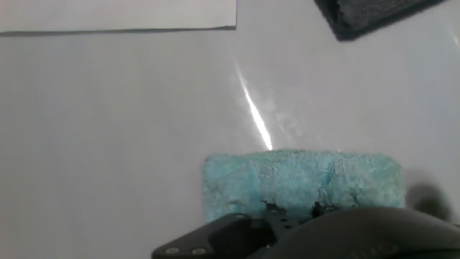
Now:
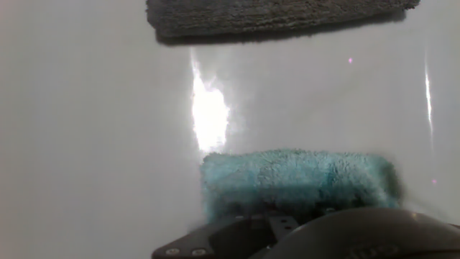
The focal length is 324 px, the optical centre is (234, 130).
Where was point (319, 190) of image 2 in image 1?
moved
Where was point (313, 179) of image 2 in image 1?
moved
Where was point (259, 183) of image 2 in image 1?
moved
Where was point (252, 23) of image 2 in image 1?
out of view
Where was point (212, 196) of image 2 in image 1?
moved
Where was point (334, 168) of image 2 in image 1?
moved
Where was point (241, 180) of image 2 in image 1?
moved
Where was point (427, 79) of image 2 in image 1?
out of view
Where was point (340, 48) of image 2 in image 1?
out of view
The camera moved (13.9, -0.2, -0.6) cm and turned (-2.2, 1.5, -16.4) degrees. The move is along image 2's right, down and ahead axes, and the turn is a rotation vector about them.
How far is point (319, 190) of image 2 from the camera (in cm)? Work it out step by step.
In image 1: it moved, so can't triangulate
Depth by eye ≈ 15.7 cm
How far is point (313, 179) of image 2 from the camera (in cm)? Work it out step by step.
In image 1: it moved, so can't triangulate
Depth by eye ≈ 15.8 cm
